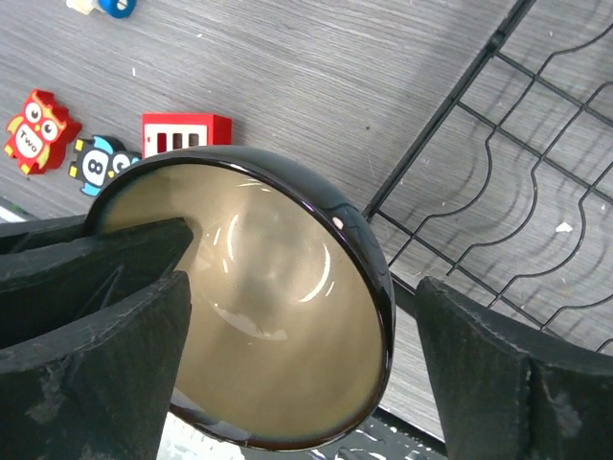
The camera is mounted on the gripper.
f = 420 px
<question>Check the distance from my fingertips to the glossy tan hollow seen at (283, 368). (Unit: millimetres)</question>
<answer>~52 mm</answer>
